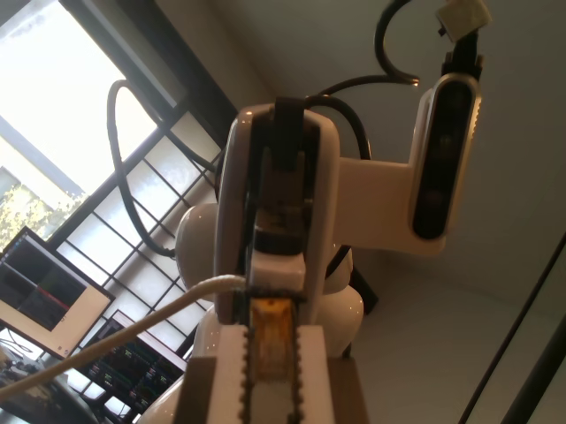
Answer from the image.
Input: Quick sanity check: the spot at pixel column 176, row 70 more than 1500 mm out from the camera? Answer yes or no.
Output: yes
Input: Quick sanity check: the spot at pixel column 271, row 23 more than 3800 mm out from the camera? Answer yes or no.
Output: no
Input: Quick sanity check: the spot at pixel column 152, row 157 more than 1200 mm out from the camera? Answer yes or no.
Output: yes
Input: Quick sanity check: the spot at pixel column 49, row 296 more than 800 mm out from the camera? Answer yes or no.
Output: yes
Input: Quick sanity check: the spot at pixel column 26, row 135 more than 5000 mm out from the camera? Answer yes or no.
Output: no
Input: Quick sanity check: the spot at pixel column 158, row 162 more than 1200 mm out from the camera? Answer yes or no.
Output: yes
